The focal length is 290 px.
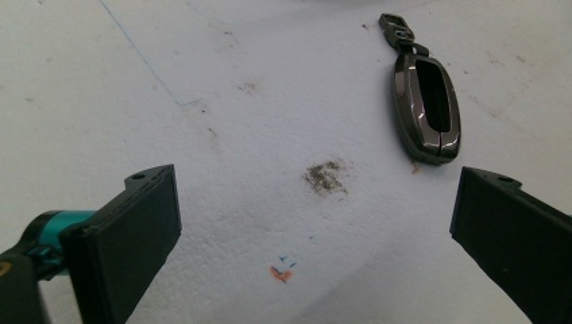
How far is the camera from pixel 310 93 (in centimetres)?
18.7

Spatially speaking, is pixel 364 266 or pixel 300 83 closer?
pixel 364 266

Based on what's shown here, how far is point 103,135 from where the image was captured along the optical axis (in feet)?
0.475

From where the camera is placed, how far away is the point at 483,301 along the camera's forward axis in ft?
0.432

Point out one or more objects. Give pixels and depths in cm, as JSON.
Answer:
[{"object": "fob", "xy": [428, 107], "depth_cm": 17.7}]

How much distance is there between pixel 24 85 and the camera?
6.04 inches

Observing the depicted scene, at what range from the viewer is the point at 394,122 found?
0.186 metres

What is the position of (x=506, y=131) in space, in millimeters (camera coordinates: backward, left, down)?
(-201, -153, -21)

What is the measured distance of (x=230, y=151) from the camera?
0.501ft

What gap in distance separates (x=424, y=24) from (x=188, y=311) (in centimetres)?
28.7

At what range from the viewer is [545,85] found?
243 millimetres

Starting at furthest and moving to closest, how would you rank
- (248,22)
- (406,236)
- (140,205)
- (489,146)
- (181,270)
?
(248,22)
(489,146)
(406,236)
(181,270)
(140,205)

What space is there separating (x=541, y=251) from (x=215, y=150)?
13.0 centimetres

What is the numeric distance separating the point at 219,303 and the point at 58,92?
138 mm

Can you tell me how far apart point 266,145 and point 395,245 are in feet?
0.269

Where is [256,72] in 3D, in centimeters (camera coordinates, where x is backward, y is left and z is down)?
(-19.0, 1.9, -5.8)

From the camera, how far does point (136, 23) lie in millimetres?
196

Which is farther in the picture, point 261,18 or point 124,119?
point 261,18
